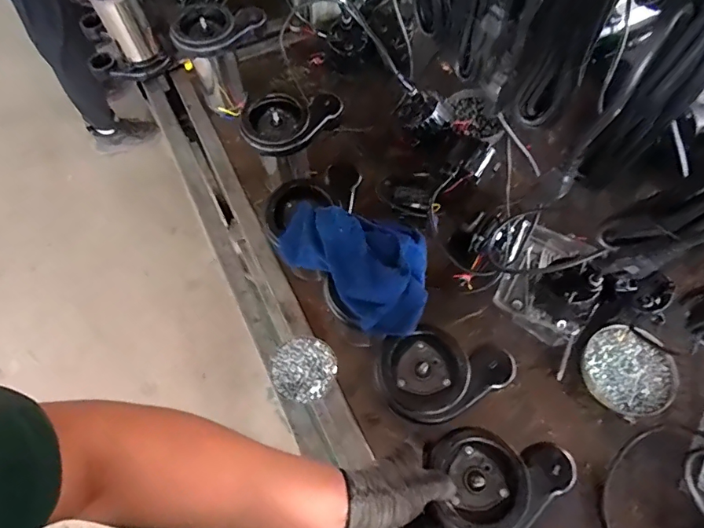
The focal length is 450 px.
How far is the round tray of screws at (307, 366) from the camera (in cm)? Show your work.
Edges: (269, 369), (337, 369)
Physical span ≈ 11.0 cm
Apparent span = 337 − 269 = 68 px
Distance = focal length × physical span ÷ apparent span = 450 × 11.0 ÷ 68 = 72.8 cm
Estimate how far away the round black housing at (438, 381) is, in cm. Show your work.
Edges: (376, 375), (516, 375)
Physical span ≈ 17.8 cm
Apparent span = 516 − 376 = 140 px
Distance = focal length × physical span ÷ apparent span = 450 × 17.8 ÷ 140 = 57.2 cm
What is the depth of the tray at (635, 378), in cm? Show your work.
Edges: (580, 372), (678, 372)
Physical span ≈ 15.8 cm
Apparent span = 678 − 580 = 98 px
Distance = focal length × physical span ÷ apparent span = 450 × 15.8 ÷ 98 = 72.6 cm
